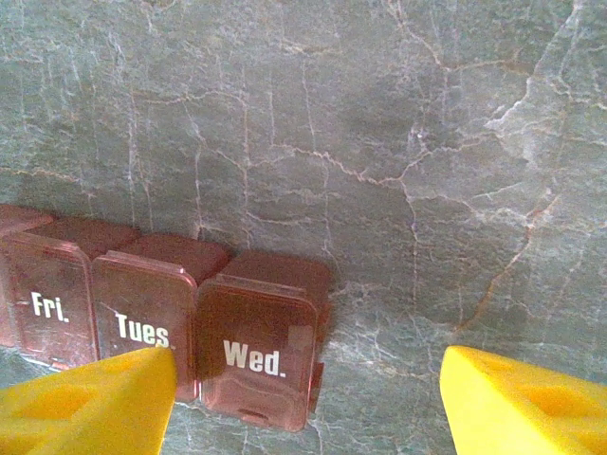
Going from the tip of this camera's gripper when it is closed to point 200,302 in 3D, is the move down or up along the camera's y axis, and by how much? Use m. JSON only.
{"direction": "up", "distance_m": 0.017}

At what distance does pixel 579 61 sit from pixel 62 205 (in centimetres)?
14.3

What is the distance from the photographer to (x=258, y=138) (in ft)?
0.318

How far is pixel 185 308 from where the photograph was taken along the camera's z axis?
0.086m

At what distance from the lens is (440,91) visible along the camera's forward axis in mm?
85

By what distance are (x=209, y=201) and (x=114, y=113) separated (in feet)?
0.121

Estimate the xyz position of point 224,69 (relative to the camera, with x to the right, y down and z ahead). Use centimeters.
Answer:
(-2.1, -4.0, 9.4)

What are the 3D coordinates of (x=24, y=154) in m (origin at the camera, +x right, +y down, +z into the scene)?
(-0.089, -0.022, 0.115)

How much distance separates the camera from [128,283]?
88 millimetres

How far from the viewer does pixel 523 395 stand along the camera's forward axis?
0.067 meters

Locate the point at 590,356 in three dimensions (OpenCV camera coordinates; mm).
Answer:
(71, 33, 92)

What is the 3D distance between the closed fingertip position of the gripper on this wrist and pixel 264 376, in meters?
0.012

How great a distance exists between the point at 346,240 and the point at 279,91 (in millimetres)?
42

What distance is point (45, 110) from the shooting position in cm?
10.9

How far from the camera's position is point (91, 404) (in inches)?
2.50

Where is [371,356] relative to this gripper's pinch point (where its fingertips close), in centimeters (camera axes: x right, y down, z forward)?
(1.8, 0.3, 1.2)

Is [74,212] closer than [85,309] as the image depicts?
No

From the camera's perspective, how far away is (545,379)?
0.237 ft

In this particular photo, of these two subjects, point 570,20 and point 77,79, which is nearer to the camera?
point 570,20

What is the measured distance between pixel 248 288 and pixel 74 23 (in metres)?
0.088

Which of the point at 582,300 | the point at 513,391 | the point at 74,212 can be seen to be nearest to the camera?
the point at 513,391

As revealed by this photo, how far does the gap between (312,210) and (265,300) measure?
2.9 centimetres

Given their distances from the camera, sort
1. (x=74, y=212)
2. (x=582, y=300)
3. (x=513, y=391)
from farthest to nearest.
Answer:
(x=74, y=212) → (x=582, y=300) → (x=513, y=391)

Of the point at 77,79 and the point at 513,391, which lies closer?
the point at 513,391

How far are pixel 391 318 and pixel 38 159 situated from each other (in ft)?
0.383

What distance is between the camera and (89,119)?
0.107m

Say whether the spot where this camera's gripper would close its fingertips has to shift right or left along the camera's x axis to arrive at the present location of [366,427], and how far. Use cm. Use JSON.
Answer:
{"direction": "right", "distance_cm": 1.8}
